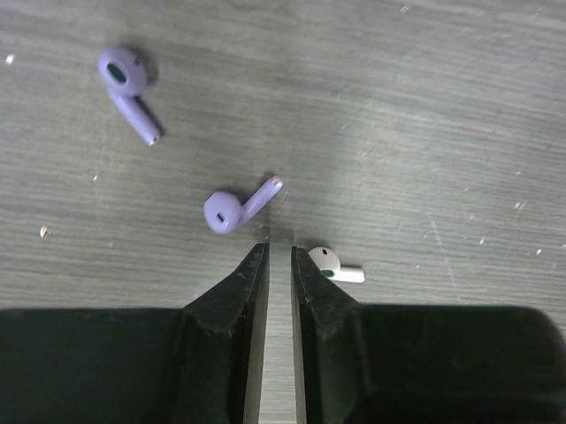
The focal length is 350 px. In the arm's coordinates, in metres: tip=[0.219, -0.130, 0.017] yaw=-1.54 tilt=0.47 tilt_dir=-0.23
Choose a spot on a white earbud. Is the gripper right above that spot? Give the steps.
White earbud: at (334, 263)
Spot straight below the gripper: (276, 244)
Error right in the picture ≈ 0.026 m
Error up in the picture ≈ -0.009 m
Picture right, in the arm's axes = (cos(yaw), sin(yaw)) = (cos(-1.54), sin(-1.54)) = (0.031, -1.000)
Picture up, in the arm's axes = (-sin(yaw), cos(yaw)) = (1.000, 0.031)
Move = error right · picture right + error up · picture up = 0.026 · (0.031, -1.000) + (-0.009) · (1.000, 0.031) = (-0.008, -0.026) m
Goal = tip + move = (0.219, -0.130) + (-0.008, -0.026) = (0.211, -0.156) m
Distance to move = √((-0.008)² + (-0.026)²) = 0.027 m
Lined up (within 0.02 m)? 0.027 ≥ 0.02, so no
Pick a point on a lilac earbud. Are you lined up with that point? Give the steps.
Lilac earbud: at (235, 208)
Spot straight below the gripper: (276, 244)
Error right in the picture ≈ -0.017 m
Error up in the picture ≈ 0.024 m
Picture right, in the arm's axes = (cos(yaw), sin(yaw)) = (cos(-1.54), sin(-1.54)) = (0.031, -1.000)
Picture up, in the arm's axes = (-sin(yaw), cos(yaw)) = (1.000, 0.031)
Move = error right · picture right + error up · picture up = -0.017 · (0.031, -1.000) + 0.024 · (1.000, 0.031) = (0.023, 0.018) m
Goal = tip + move = (0.219, -0.130) + (0.023, 0.018) = (0.242, -0.112) m
Distance to move = √(0.023² + 0.018²) = 0.029 m
Lined up (within 0.02 m)? 0.029 ≥ 0.02, so no
